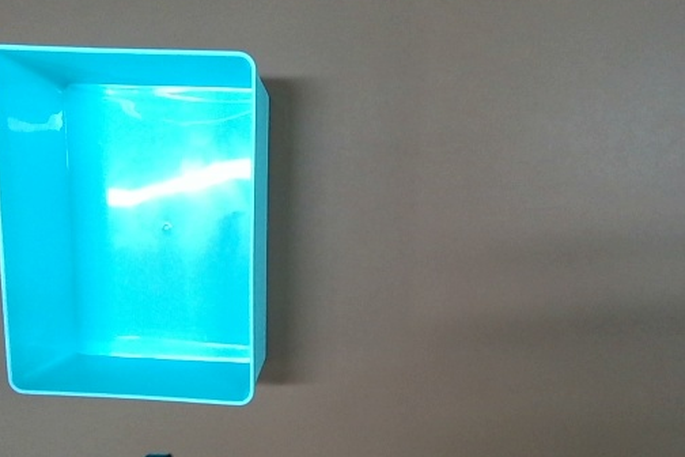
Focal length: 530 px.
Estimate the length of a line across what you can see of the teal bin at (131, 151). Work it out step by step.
Actual span: about 32.4 cm
Opposite edges: (122, 397), (127, 49)
Span in the image = sqrt((127 - 122)^2 + (397 - 49)^2) = 348 px
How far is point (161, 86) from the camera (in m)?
0.556
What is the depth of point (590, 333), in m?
0.587
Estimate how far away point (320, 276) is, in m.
0.585
